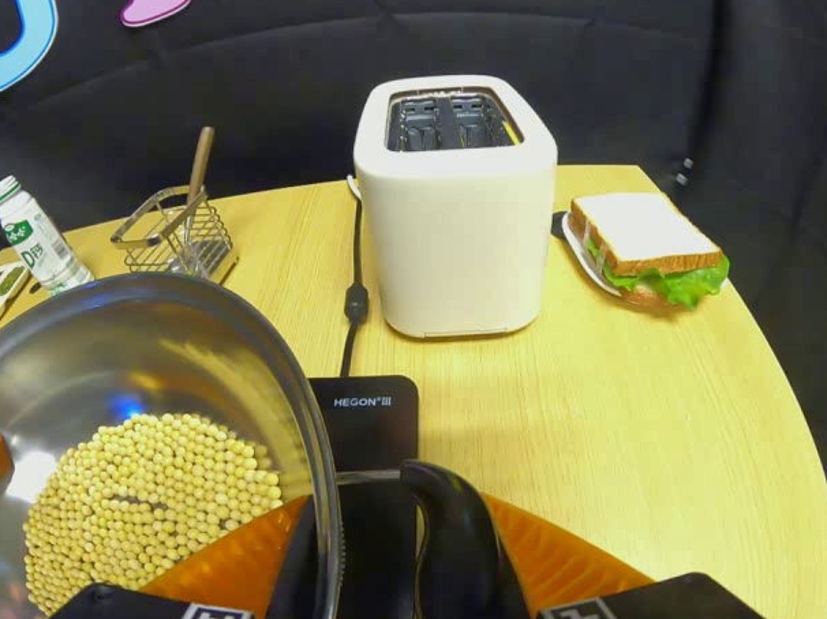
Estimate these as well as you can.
The real width of the white toaster @ column 456, row 203 is roughly 4.3 inches.
Comparing the white toaster @ column 456, row 203 and the plate @ column 588, row 263, the more distant object is the plate.
The camera's distance to the pot @ column 115, row 381 comes out to 8.2 inches.
